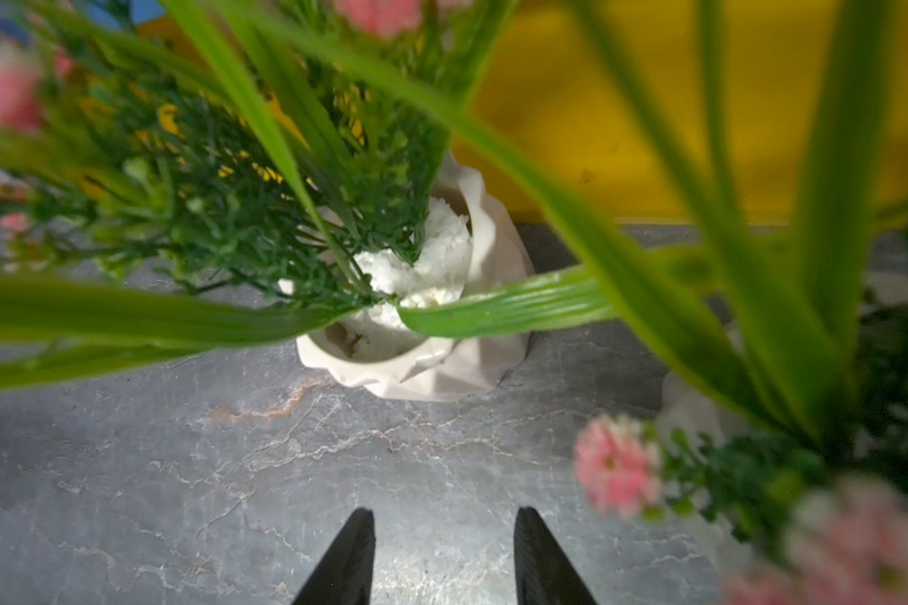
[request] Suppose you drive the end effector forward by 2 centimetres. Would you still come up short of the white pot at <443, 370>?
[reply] Yes.
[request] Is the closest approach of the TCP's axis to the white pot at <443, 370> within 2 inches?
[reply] Yes.
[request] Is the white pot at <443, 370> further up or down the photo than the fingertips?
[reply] Up.
